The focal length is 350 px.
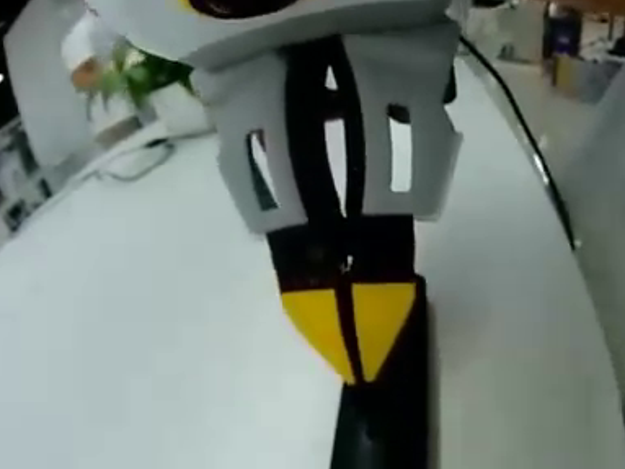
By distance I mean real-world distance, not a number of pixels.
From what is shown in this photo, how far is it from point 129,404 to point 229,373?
0.071m

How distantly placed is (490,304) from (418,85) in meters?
0.132

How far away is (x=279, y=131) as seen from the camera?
0.350ft

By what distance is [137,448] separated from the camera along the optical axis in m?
0.144

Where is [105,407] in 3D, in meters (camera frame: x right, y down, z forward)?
(-0.138, 0.095, 0.172)

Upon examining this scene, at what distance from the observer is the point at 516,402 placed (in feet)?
0.393

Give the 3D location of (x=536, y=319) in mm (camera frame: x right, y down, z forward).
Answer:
(120, 41, 154)

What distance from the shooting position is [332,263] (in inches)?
4.58

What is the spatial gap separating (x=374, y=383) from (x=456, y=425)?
4.1cm

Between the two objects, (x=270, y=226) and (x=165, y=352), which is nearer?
(x=270, y=226)

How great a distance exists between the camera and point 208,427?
0.485 ft

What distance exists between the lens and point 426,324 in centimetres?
16.4

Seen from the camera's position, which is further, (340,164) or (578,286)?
(340,164)

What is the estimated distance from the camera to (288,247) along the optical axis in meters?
0.118

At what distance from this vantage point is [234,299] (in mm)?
222

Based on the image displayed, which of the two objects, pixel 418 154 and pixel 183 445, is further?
pixel 183 445

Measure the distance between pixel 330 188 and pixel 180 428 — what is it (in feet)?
0.454

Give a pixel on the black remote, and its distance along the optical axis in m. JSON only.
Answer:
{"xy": [377, 460], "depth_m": 0.107}
